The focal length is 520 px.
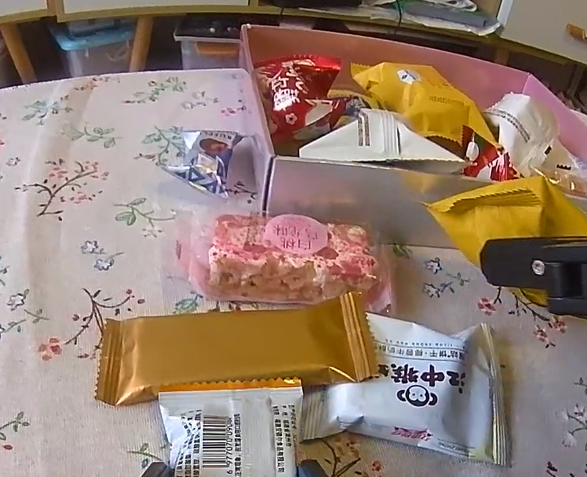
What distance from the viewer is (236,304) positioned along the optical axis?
0.22 meters

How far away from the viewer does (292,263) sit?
8.39 inches

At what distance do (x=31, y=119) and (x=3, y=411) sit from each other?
0.23m

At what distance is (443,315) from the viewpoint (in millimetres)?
231

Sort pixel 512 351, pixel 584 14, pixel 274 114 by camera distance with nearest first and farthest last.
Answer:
pixel 512 351 → pixel 274 114 → pixel 584 14

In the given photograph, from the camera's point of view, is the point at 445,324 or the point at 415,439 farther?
the point at 445,324

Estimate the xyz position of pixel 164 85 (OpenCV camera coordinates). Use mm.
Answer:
(-94, -120, 375)

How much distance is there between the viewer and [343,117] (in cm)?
27.8

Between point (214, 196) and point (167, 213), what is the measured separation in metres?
0.03

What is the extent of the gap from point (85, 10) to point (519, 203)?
0.97 meters

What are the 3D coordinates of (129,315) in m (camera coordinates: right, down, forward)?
(-0.070, 0.032, 0.211)

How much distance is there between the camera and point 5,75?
0.97 metres

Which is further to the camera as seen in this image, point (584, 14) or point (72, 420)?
point (584, 14)

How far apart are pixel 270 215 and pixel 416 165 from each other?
0.236 ft

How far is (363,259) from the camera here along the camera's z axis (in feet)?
0.72

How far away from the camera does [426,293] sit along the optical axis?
23.9 centimetres

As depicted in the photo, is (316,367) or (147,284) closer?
(316,367)

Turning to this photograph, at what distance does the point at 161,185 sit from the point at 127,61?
88.4cm

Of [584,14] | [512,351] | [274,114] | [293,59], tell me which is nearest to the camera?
[512,351]

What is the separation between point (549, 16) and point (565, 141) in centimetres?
89.6

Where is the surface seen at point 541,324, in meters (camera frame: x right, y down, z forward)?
(0.126, 0.037, 0.238)

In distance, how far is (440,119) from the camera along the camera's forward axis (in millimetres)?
306

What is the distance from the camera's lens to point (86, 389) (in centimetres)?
18.0
